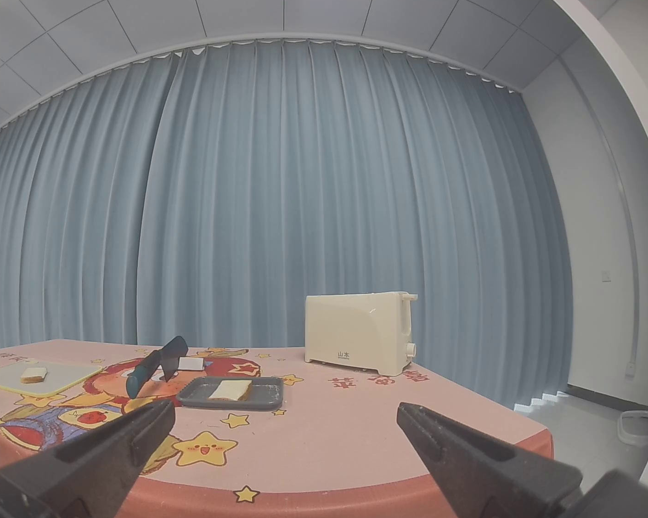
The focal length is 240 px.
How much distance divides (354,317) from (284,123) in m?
1.311

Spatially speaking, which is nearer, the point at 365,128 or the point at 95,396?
the point at 95,396

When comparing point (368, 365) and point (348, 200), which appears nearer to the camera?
point (368, 365)

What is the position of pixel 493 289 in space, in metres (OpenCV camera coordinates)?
(1.089, 0.165, 1.386)

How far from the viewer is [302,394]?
340mm

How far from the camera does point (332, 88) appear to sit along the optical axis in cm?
147.8

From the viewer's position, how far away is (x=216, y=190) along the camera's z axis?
4.065ft

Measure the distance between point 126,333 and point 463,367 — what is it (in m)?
1.963

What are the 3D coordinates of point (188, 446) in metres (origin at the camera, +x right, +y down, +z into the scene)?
(-0.132, 0.189, 0.174)

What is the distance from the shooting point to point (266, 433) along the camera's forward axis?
0.723ft

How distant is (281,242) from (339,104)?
100.6 centimetres

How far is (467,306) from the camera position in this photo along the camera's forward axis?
134.3 cm

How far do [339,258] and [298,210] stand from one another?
1.102 ft

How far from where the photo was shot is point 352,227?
52.04 inches

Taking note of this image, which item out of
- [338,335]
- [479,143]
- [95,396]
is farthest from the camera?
[479,143]

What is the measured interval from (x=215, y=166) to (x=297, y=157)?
0.469 m

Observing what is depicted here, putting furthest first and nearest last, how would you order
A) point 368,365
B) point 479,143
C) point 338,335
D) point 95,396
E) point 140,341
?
point 479,143
point 140,341
point 338,335
point 368,365
point 95,396

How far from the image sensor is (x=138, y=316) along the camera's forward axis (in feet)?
3.330

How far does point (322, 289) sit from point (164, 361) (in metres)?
0.916

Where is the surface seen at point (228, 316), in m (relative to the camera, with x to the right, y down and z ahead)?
(-0.482, 0.290, 1.143)

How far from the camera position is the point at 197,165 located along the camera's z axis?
125.3cm

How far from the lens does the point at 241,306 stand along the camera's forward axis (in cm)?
114.9

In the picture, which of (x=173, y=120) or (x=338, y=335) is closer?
(x=338, y=335)
